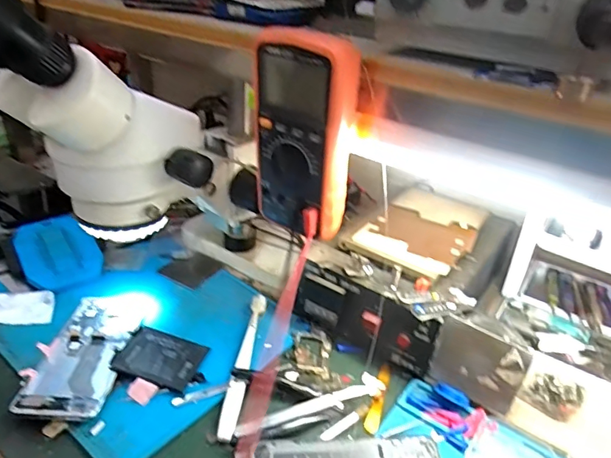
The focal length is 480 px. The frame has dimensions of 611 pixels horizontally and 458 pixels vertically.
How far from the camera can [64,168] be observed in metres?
0.415

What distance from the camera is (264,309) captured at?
54.6 centimetres

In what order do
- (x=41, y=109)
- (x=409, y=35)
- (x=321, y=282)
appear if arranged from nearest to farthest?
1. (x=41, y=109)
2. (x=409, y=35)
3. (x=321, y=282)

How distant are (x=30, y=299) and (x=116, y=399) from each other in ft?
0.614

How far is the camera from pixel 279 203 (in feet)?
1.493

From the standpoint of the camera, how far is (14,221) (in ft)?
2.130

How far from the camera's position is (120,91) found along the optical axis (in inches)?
14.53

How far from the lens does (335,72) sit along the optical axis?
36.3cm

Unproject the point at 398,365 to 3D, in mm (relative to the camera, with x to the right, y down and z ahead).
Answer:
(95, 138, 485)

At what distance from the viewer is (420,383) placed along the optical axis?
1.550 feet

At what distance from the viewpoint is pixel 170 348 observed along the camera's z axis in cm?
48.1

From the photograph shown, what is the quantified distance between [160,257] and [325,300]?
24.8 cm

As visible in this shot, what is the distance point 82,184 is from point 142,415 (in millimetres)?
211

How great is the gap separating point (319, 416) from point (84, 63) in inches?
13.74

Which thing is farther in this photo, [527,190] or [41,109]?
[527,190]

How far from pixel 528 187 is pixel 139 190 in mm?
475

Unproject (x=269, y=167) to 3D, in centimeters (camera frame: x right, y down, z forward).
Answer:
(-3.3, -5.7, 44.4)

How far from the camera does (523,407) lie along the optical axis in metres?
0.469

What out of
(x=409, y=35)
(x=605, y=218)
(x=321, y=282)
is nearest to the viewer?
(x=409, y=35)

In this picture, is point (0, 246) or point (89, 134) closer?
point (89, 134)

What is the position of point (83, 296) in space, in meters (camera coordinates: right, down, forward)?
(-0.251, 0.076, 0.542)

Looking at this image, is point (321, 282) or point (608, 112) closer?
point (608, 112)

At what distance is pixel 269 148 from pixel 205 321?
0.706 feet
